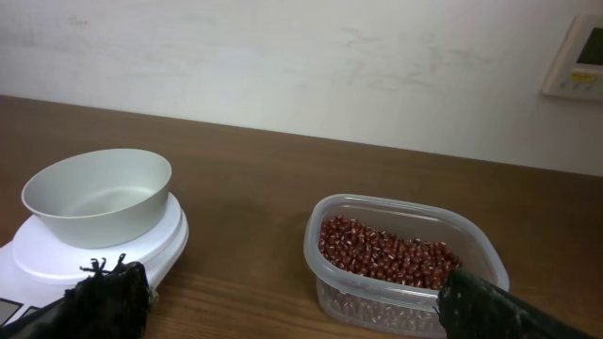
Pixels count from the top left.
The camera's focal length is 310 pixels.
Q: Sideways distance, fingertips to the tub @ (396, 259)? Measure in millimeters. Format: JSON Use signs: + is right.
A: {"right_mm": 88}
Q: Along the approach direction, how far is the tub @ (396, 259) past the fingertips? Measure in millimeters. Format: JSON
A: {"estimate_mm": 148}
